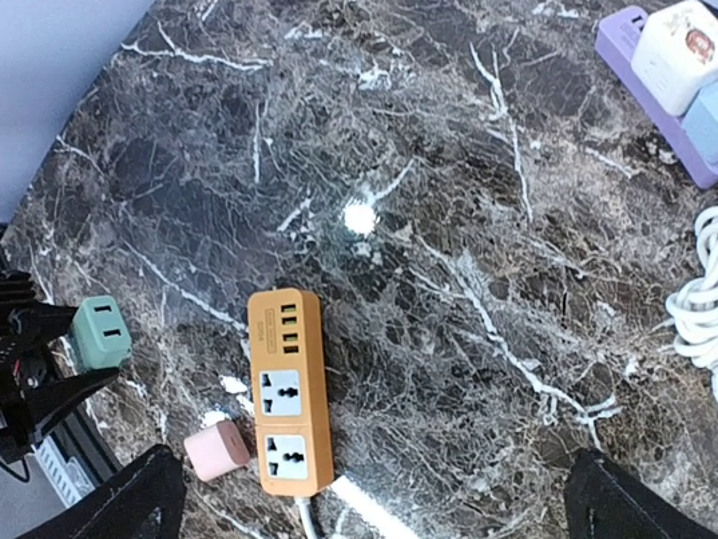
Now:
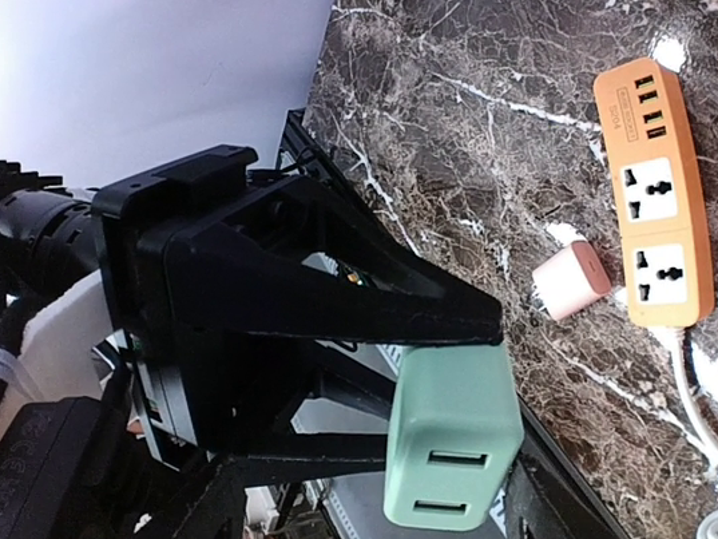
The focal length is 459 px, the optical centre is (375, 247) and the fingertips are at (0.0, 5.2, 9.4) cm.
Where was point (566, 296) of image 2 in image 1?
[211, 463]
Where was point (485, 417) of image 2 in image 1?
out of view
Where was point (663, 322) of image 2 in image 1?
[289, 492]
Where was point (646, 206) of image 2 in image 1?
[277, 404]
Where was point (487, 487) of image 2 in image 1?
out of view
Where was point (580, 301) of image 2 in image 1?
[223, 468]
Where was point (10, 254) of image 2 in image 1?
out of view
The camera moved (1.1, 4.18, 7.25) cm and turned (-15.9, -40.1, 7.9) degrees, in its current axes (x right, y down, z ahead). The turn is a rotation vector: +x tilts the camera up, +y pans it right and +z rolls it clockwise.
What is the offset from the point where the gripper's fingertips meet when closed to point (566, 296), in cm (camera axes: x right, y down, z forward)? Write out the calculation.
Match in image 1: (211, 463)
Lens distortion: too large to triangulate
Depth ≈ 29.3 cm
Right of the camera ≈ 13.0 cm
Down from the camera ≈ 3.3 cm
Offset = (right, down, depth) − fingertips = (13.0, 3.3, 29.3) − (0.0, 5.2, 9.4) = (13.0, -1.9, 19.9) cm
Would closing now pinch that exact spot? no
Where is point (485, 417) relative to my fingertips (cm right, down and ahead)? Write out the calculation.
Match in image 1: out of view, so can't triangulate
Depth ≈ 8.8 cm
Right of the camera ≈ 2.3 cm
Down from the camera ≈ 3.5 cm
Offset = (right, down, depth) − fingertips = (2.3, 3.5, 8.8) − (0.0, 5.2, 9.4) = (2.3, -1.7, -0.6) cm
Would closing now pinch that exact spot? maybe
